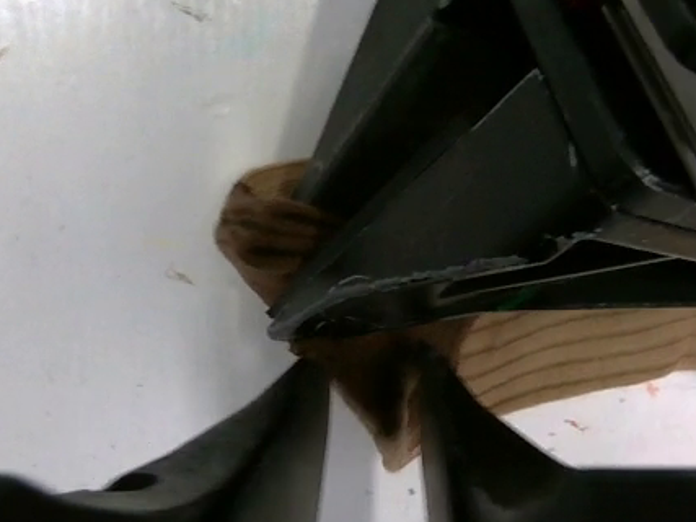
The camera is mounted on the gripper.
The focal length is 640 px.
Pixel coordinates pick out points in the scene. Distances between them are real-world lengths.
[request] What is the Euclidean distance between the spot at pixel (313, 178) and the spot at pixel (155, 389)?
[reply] 0.076 meters
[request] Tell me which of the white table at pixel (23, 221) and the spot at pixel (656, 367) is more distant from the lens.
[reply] The spot at pixel (656, 367)
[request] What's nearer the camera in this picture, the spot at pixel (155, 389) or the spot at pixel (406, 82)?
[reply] The spot at pixel (406, 82)
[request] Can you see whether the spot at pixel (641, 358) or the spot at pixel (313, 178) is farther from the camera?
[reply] The spot at pixel (641, 358)
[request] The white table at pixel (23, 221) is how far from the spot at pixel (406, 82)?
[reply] 0.095 meters
